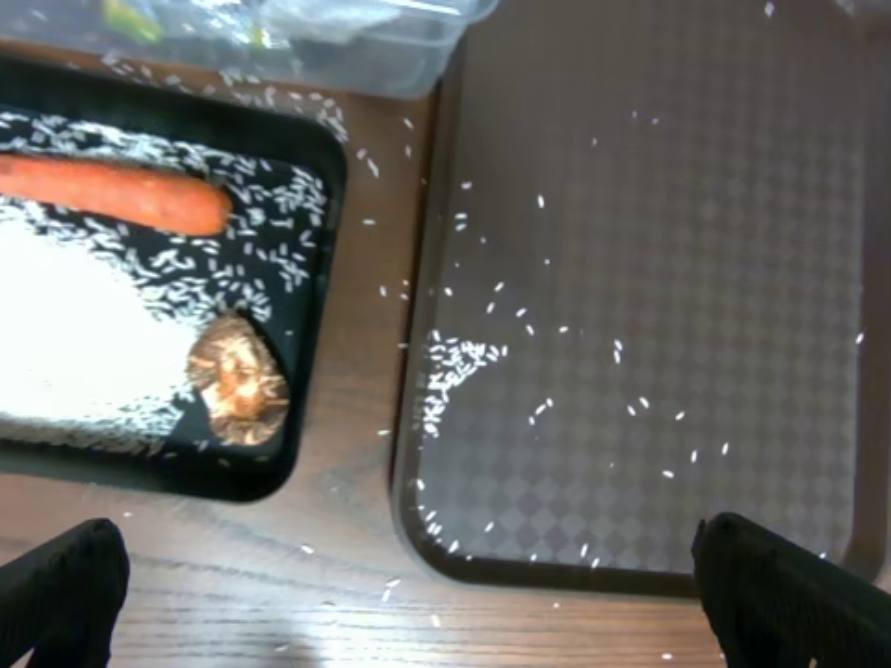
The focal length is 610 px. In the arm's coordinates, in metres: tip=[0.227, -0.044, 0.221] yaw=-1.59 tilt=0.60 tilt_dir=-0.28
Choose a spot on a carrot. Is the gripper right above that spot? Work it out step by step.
Carrot: at (171, 203)
Where the gripper would land: (333, 447)
Offset right in the image ≈ -0.083 m
Offset up in the image ≈ 0.119 m
Image right, in the arm's axes = (cos(yaw), sin(yaw)) = (cos(-1.59), sin(-1.59)) = (-0.019, -1.000)
Image up, in the arm's axes = (-sin(yaw), cos(yaw)) = (1.000, -0.019)
Move = offset right × image right + offset up × image up = -0.083 × (-0.019, -1.000) + 0.119 × (1.000, -0.019) = (0.121, 0.081) m
New position = tip + move = (0.227, -0.044) + (0.121, 0.081) = (0.348, 0.037) m
Length of the move = √(0.121² + 0.081²) = 0.146 m
Lined up (within 0.02 m)? 0.146 ≥ 0.02, so no
